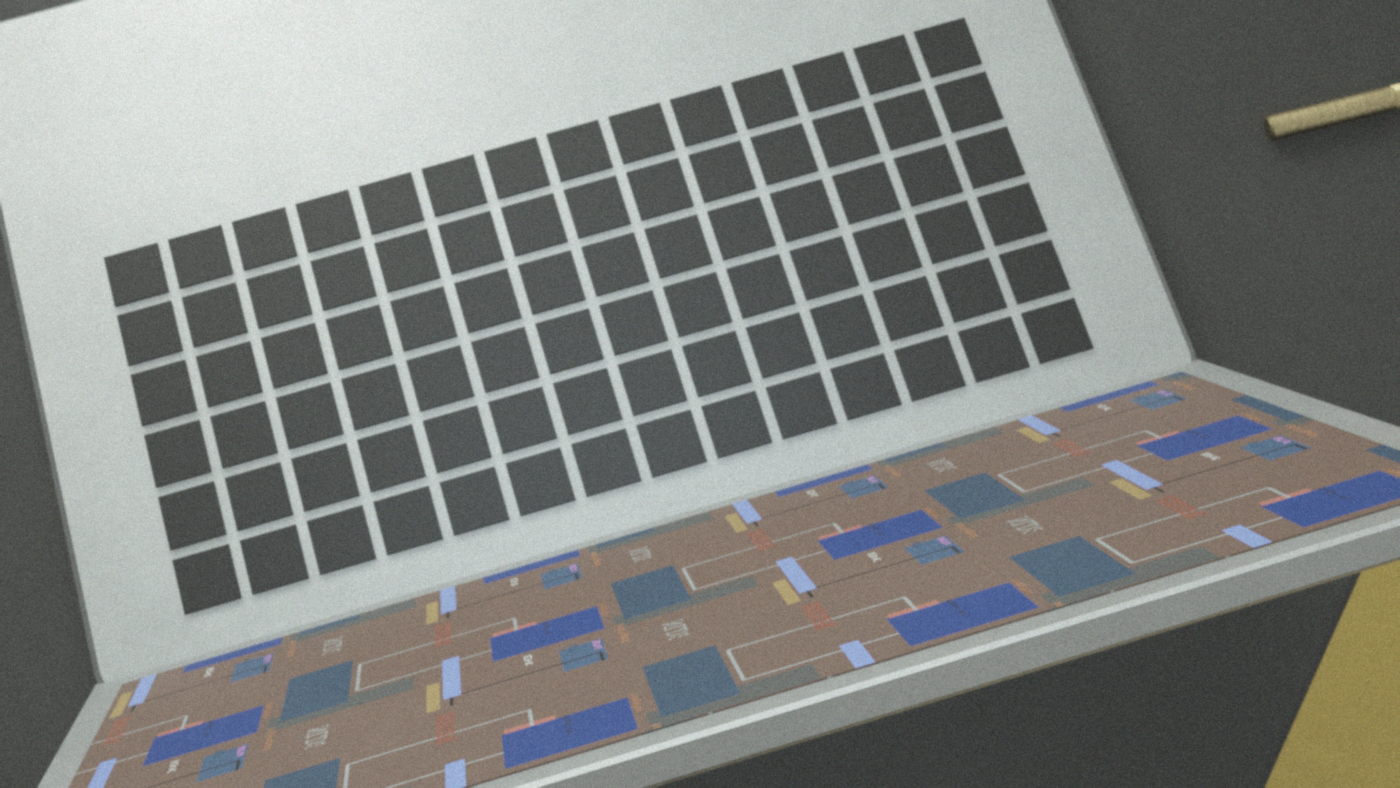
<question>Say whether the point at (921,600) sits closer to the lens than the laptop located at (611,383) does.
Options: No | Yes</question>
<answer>Yes</answer>
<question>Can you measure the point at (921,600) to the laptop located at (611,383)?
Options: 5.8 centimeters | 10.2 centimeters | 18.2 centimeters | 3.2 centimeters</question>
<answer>18.2 centimeters</answer>
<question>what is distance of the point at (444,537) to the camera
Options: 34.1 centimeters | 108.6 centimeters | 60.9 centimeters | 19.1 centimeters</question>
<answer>60.9 centimeters</answer>
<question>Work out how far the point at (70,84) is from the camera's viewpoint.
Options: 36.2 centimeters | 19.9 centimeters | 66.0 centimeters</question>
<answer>66.0 centimeters</answer>
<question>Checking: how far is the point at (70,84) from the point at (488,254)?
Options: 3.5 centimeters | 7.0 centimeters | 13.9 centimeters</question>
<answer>13.9 centimeters</answer>
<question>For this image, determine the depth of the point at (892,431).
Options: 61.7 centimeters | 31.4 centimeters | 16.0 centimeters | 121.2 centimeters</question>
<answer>61.7 centimeters</answer>
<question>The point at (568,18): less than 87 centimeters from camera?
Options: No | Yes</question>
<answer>Yes</answer>
